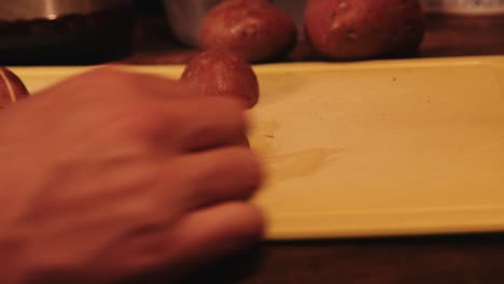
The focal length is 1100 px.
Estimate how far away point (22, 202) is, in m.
0.487
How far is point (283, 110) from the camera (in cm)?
81.4
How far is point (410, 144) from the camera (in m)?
0.732
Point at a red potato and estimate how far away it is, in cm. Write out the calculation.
Pixel: (223, 76)
Edge pixels: (187, 65), (259, 90)
Apparent span = √((259 - 187)² + (90 - 65)²) = 76 px
True span ≈ 5.5 cm
Distance = focal length × true span / apparent span = 1100 × 5.5 / 76 = 79.6 cm
